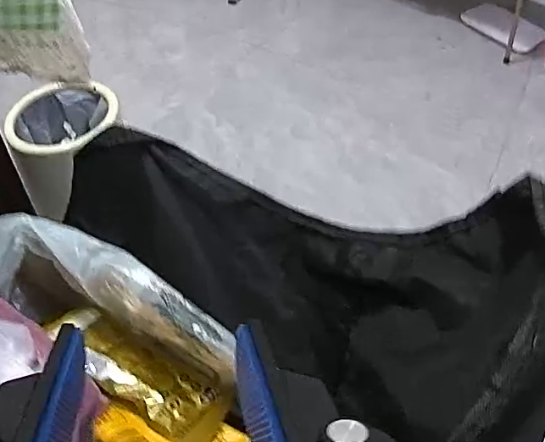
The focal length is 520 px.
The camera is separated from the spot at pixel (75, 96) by 934 mm.
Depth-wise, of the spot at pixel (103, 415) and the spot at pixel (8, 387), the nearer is the spot at pixel (8, 387).
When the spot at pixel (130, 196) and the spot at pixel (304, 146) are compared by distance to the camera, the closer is the spot at pixel (130, 196).
